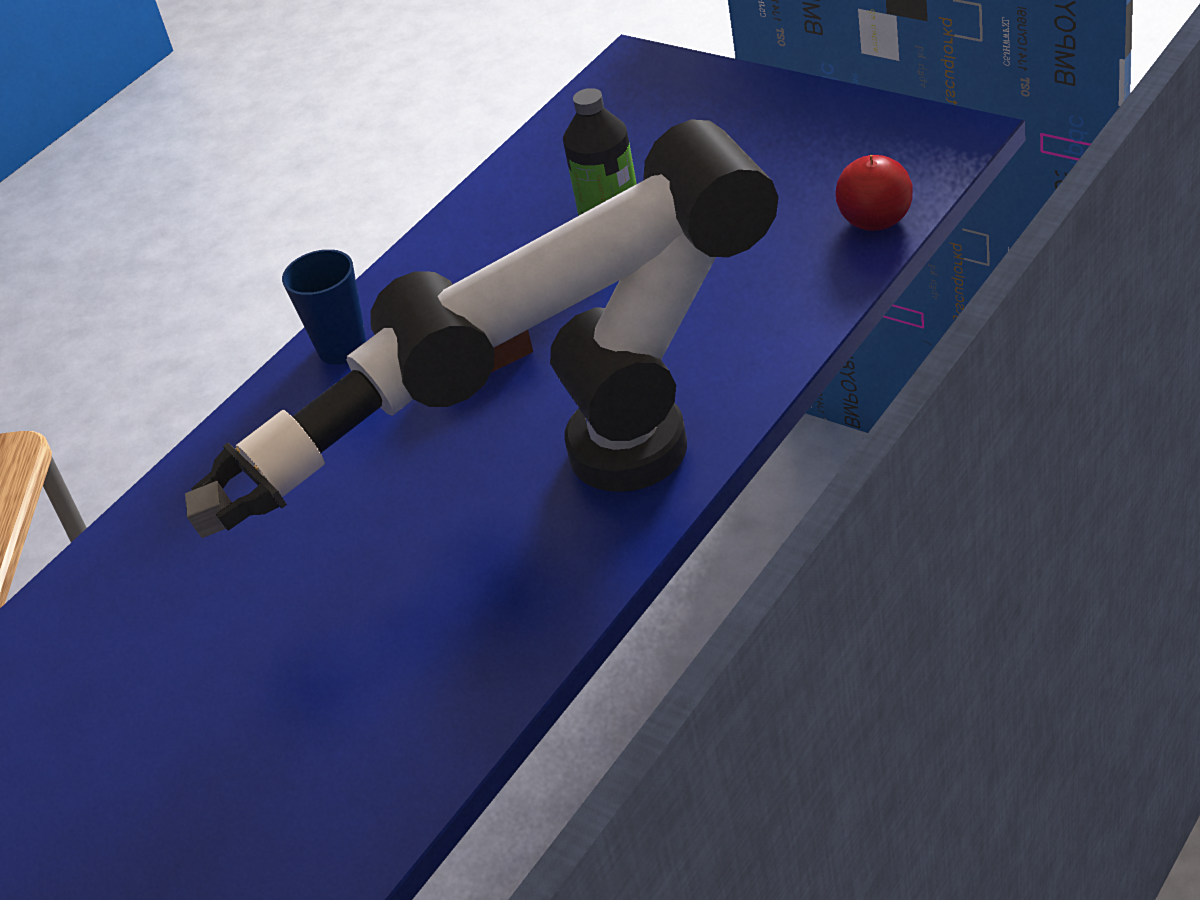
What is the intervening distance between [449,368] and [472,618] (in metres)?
0.219

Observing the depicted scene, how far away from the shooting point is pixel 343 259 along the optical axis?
193.9cm

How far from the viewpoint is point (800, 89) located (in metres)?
2.203

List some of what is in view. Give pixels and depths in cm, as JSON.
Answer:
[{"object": "bottle", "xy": [597, 152], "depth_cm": 198.3}]

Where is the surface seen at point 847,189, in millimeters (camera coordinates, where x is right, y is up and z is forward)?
(251, 265, 1950)

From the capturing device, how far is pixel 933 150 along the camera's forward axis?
6.805 feet

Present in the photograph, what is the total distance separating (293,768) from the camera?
5.201 feet

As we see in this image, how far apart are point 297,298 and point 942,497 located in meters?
0.815

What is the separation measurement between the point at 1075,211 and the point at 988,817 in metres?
0.546

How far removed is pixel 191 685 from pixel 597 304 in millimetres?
583

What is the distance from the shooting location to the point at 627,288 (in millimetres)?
1678

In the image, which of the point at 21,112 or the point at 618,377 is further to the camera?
the point at 21,112

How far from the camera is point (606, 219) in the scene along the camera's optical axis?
1.642 meters

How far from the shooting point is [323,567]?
1.754 meters

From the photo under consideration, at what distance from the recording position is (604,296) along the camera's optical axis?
1980 millimetres

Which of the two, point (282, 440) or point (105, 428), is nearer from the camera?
point (282, 440)

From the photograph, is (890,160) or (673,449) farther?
(890,160)

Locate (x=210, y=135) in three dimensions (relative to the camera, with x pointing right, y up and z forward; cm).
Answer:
(-79.8, 64.4, 393.5)
